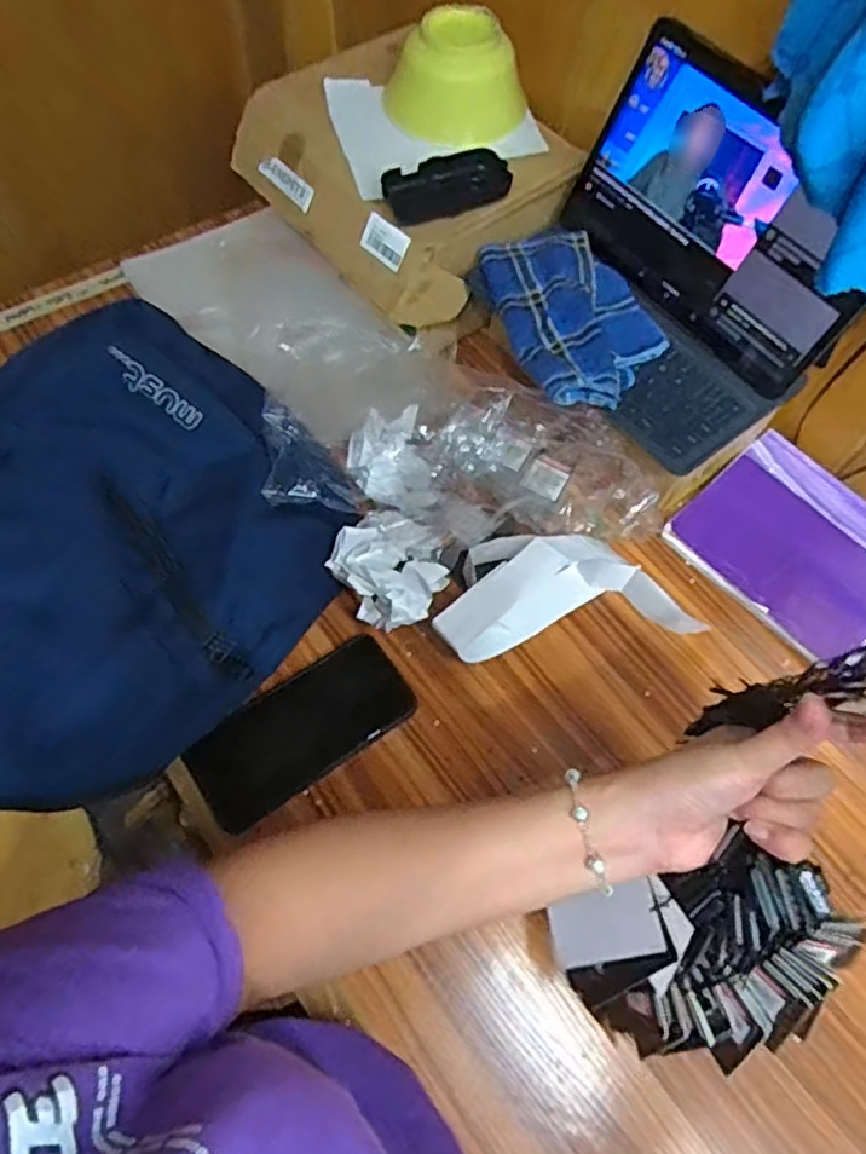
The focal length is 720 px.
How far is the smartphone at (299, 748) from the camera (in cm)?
56.8
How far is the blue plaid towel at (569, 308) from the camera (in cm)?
61.0
